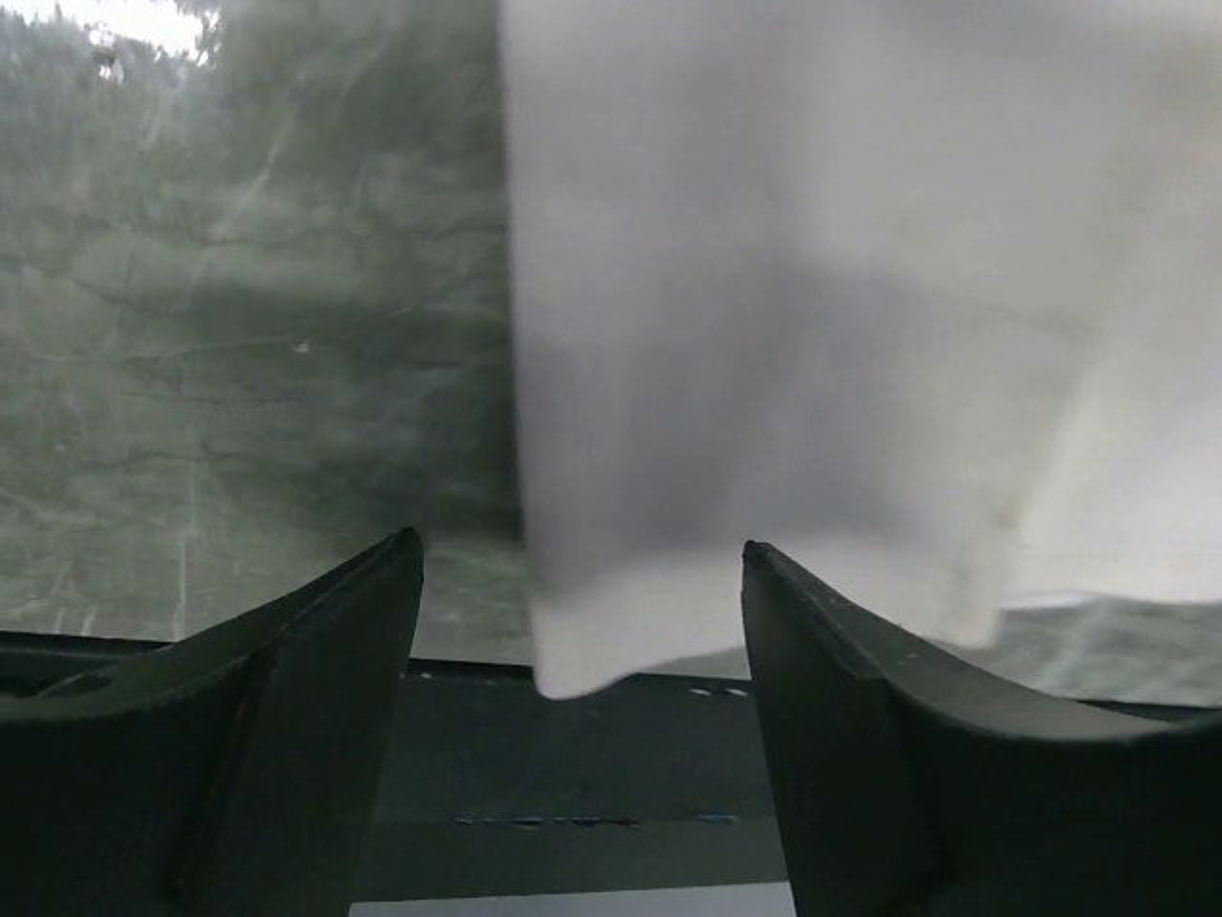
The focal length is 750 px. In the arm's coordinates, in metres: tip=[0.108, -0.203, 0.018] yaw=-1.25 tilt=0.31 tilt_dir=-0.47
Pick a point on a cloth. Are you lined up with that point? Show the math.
Cloth: pixel (867, 266)
Where the gripper would land: (570, 518)
Offset right in the picture ≈ 0.054 m
Offset up in the picture ≈ 0.054 m
Picture right, in the arm's axes = (cos(yaw), sin(yaw)) = (cos(-1.25), sin(-1.25)) = (0.315, -0.949)
Picture up, in the arm's axes = (-sin(yaw), cos(yaw)) = (0.949, 0.315)
Move = offset right × picture right + offset up × picture up = 0.054 × (0.315, -0.949) + 0.054 × (0.949, 0.315) = (0.068, -0.034) m
Target = tip + move = (0.108, -0.203) + (0.068, -0.034) = (0.176, -0.237) m
Length of the move = √(0.068² + (-0.034)²) = 0.076 m
Lined up (within 0.02 m)? 0.076 ≥ 0.02, so no
